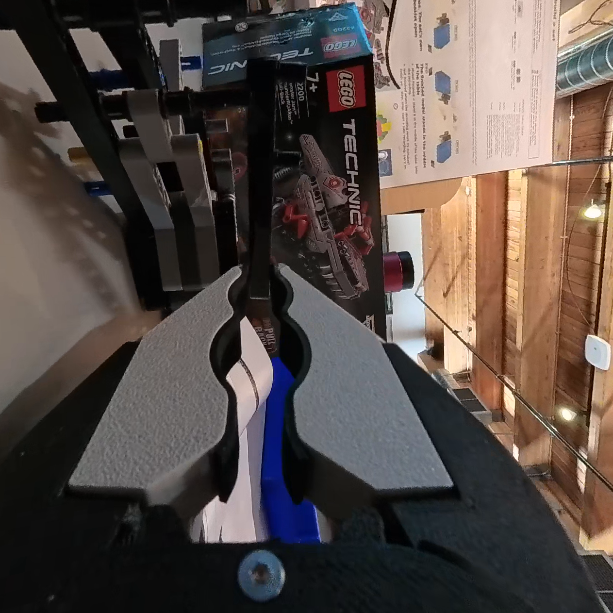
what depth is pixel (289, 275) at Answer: ~122 millimeters
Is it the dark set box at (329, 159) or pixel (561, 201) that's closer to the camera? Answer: The dark set box at (329, 159)
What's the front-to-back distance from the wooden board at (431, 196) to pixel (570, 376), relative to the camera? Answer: ~3992 millimeters
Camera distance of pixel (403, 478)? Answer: ~68 millimeters
